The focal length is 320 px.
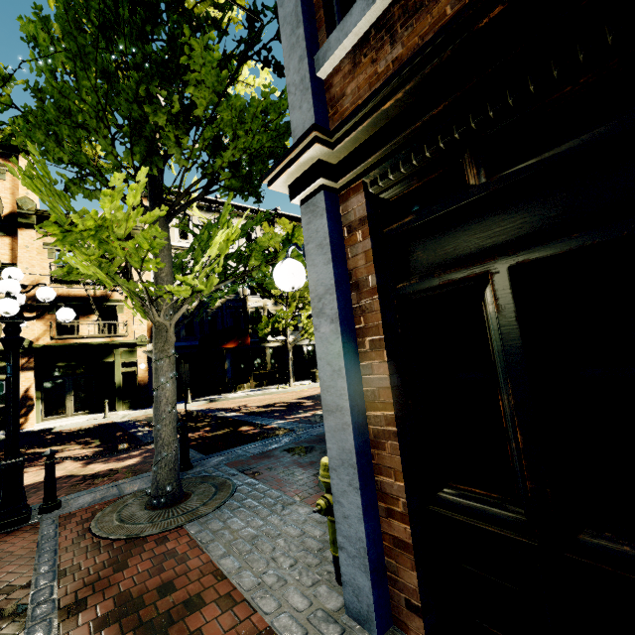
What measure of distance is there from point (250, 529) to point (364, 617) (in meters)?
1.84

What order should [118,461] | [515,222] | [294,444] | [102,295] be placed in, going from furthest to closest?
[102,295], [118,461], [294,444], [515,222]

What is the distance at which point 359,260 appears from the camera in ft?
7.64

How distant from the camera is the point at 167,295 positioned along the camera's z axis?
3654mm

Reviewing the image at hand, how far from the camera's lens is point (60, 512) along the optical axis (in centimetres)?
465

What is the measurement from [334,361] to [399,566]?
4.57ft

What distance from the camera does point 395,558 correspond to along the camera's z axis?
2.11 meters

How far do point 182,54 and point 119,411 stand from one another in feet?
59.9

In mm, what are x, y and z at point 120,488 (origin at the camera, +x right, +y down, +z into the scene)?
(-3329, 2893, 5367)

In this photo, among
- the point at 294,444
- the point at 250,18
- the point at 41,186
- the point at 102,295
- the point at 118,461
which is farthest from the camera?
the point at 102,295

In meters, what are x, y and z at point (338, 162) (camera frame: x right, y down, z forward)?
(0.16, -1.18, 2.41)

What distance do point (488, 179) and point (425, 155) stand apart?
17.1 inches

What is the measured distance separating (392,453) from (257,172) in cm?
506

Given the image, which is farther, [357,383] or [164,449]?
[164,449]

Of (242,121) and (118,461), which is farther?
(118,461)

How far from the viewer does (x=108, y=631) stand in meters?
2.38

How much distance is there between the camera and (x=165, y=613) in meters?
2.50

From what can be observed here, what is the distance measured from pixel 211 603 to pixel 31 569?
2338mm

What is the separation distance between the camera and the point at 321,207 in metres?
2.41

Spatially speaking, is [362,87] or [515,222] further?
[362,87]

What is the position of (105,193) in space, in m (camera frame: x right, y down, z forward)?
(-1.83, -1.07, 2.75)

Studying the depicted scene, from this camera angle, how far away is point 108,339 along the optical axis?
1802cm

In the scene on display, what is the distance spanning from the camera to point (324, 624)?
2.19 meters
